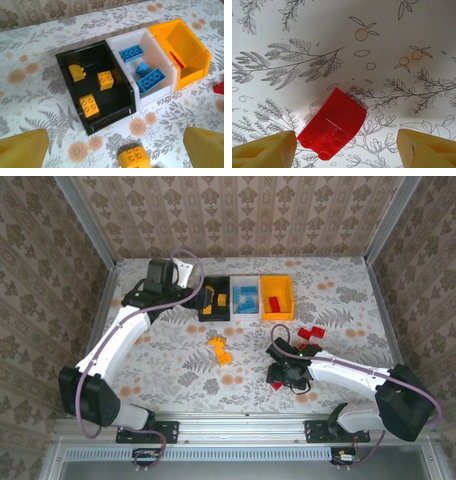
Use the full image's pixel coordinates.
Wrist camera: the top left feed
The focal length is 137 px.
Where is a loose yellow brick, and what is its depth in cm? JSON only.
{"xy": [134, 157], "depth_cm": 27.9}
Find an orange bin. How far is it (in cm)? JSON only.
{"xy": [196, 66], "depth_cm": 39.3}
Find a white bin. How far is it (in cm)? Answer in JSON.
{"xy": [157, 47], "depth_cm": 33.8}
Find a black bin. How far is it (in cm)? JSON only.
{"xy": [112, 119], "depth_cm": 29.6}
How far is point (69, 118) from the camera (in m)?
0.317
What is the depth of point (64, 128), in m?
0.308
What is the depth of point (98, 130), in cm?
28.7
